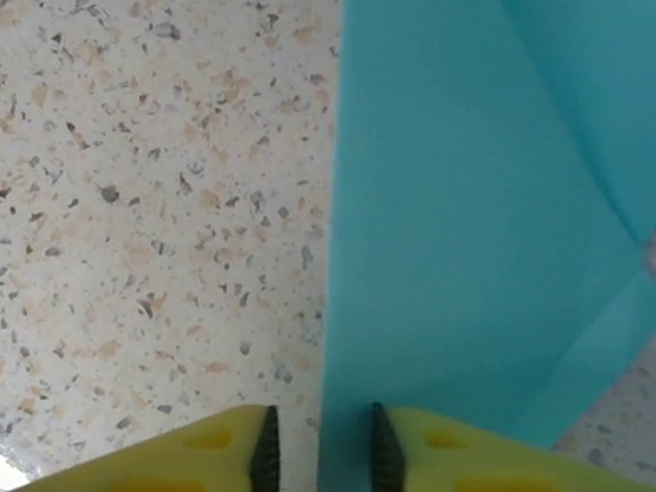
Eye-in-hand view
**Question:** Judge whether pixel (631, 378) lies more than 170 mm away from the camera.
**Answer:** No.

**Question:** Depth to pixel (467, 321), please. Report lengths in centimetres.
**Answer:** ~12 cm.

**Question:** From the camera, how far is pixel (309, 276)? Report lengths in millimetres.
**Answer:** ~129 mm.

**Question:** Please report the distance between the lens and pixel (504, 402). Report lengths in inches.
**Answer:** ~5 in.

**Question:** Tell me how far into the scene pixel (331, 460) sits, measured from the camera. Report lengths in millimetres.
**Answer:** ~117 mm.

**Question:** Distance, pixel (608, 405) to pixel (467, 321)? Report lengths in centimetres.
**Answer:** ~3 cm.

